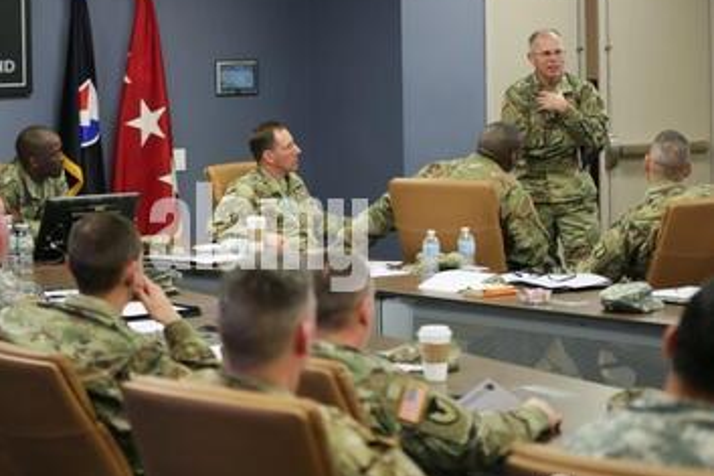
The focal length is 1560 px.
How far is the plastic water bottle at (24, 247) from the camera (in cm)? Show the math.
Edges: (25, 222), (25, 279)
Actual span ≈ 23.6 cm
Apparent span = 279 - 222 = 57 px
Distance = focal length × actual span / apparent span = 1560 × 23.6 / 57 = 645.9 cm
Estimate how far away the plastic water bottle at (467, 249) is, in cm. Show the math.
Edges: (466, 226), (466, 266)
Actual span ≈ 16.1 cm
Apparent span = 266 - 226 = 40 px
Distance = focal length × actual span / apparent span = 1560 × 16.1 / 40 = 627.9 cm
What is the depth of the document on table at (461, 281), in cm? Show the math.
Edges: (419, 283), (493, 278)
Actual span ≈ 26.7 cm
Apparent span = √((493 - 419)² + (283 - 278)²) = 74 px
Distance = focal length × actual span / apparent span = 1560 × 26.7 / 74 = 562.9 cm
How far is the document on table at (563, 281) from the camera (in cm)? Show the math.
Edges: (504, 281), (611, 282)
Actual span ≈ 38.0 cm
Apparent span = √((611 - 504)² + (282 - 281)²) = 107 px
Distance = focal length × actual span / apparent span = 1560 × 38.0 / 107 = 554.0 cm
